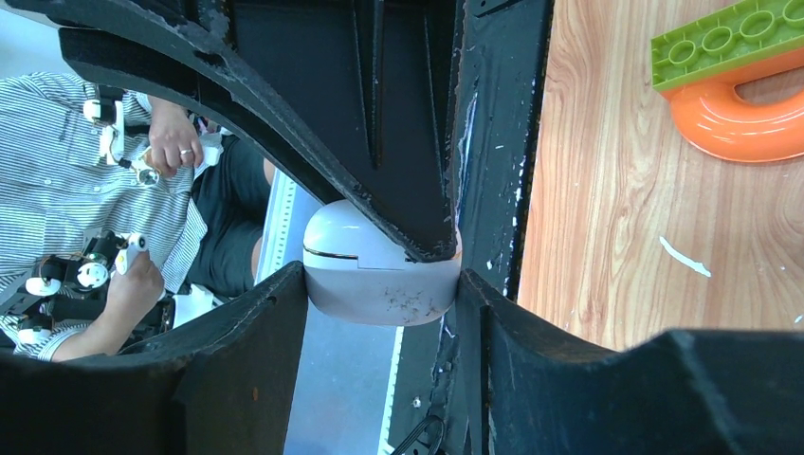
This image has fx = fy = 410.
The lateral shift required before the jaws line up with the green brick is 18.7 cm right.
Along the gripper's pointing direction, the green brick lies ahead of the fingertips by 12.8 cm.
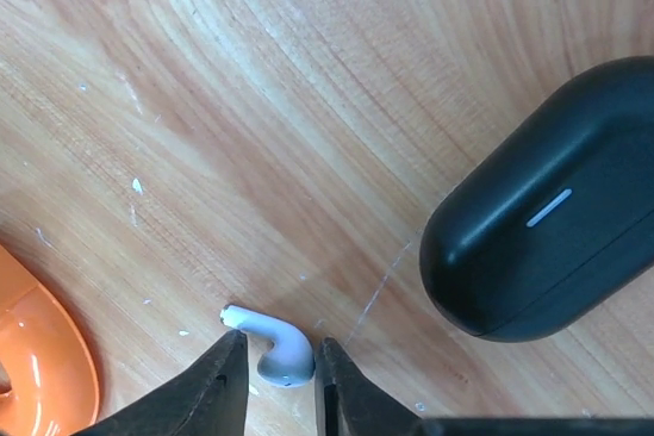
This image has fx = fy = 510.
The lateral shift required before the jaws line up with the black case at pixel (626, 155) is 6.5 cm right.
